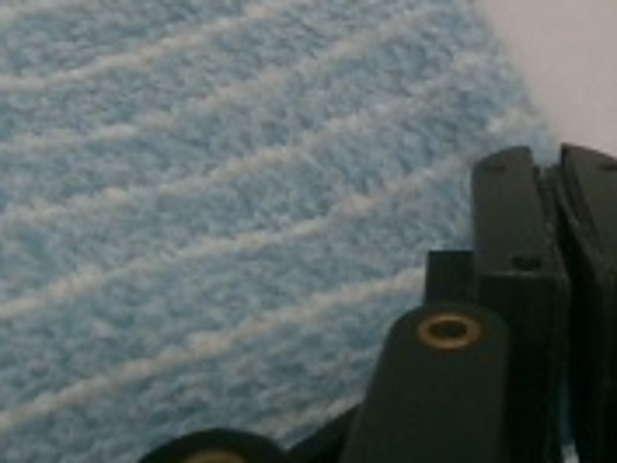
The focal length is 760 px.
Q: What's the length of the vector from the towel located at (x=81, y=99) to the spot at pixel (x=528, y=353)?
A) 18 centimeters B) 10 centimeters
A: B
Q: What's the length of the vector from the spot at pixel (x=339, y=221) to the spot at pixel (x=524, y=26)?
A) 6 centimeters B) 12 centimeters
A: A
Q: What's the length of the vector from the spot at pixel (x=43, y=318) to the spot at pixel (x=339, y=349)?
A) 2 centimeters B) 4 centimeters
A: B
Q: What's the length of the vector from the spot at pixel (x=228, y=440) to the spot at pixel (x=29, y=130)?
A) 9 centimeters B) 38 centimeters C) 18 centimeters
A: A
